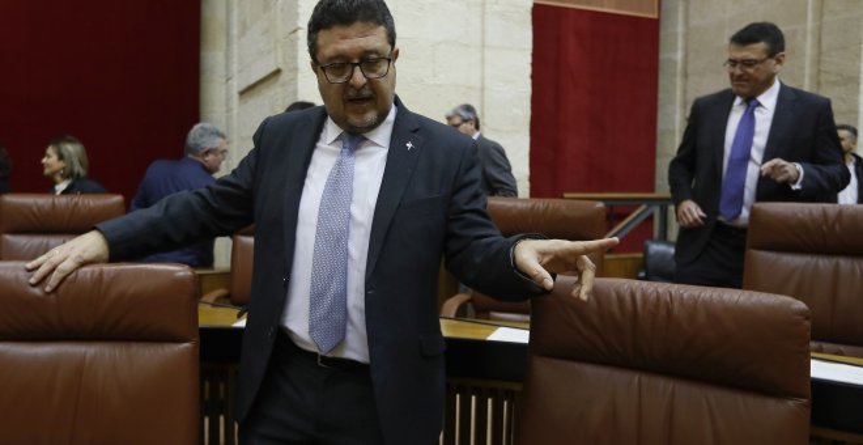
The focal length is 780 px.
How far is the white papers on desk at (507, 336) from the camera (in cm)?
202.7
